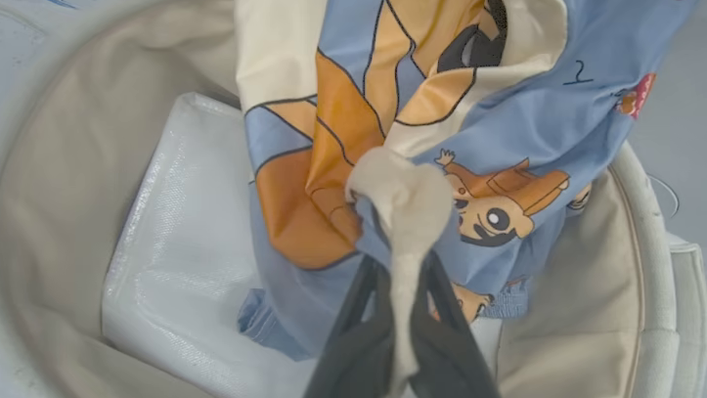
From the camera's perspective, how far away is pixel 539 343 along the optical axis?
0.243 metres

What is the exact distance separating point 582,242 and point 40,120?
10.95 inches

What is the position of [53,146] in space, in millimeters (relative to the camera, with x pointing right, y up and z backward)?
(-149, 26, -257)

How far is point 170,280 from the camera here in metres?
0.285

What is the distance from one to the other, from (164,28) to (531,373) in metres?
0.269

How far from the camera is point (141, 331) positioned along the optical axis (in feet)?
0.914

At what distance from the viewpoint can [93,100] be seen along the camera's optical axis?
27.4 centimetres

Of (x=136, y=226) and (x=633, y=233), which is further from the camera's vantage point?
(x=136, y=226)

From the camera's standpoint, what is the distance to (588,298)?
0.230 meters

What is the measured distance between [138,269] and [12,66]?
0.898 ft

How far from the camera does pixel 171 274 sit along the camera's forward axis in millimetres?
286

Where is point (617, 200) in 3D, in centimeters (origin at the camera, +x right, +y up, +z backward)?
(13.1, -0.1, -22.2)

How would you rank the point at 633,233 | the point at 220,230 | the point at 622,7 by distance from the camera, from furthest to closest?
the point at 220,230 → the point at 633,233 → the point at 622,7

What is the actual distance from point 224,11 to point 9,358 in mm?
188

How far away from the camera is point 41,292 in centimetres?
24.6

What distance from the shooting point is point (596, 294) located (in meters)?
0.227

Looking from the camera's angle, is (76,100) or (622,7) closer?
(622,7)

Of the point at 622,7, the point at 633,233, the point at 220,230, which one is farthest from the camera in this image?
the point at 220,230

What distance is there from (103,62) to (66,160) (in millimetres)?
55

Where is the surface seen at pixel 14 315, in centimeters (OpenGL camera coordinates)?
(-14.0, -4.8, -21.2)

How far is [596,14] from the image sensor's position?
0.164 metres

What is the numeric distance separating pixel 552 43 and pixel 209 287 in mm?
218
